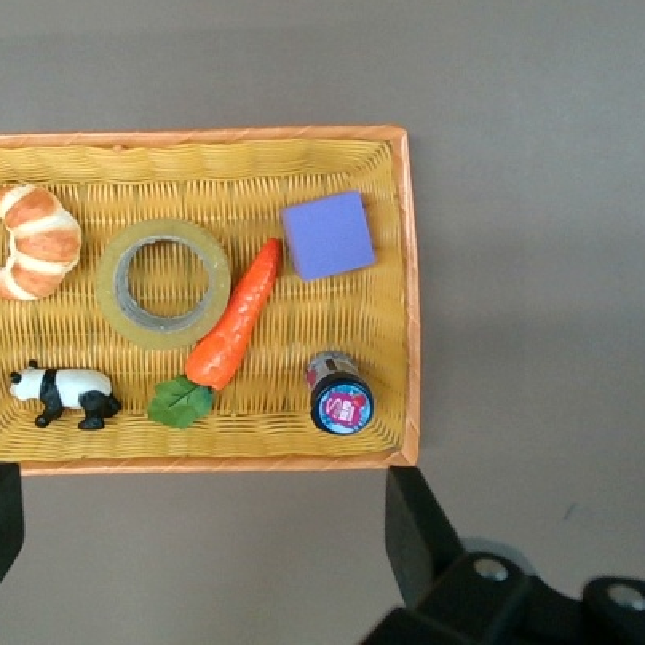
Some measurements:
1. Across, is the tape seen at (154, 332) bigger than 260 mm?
No.
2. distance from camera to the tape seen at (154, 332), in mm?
About 514 mm.
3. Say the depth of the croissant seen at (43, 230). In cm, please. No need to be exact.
About 51 cm.
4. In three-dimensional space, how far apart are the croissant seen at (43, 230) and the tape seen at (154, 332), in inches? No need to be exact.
About 5 in.
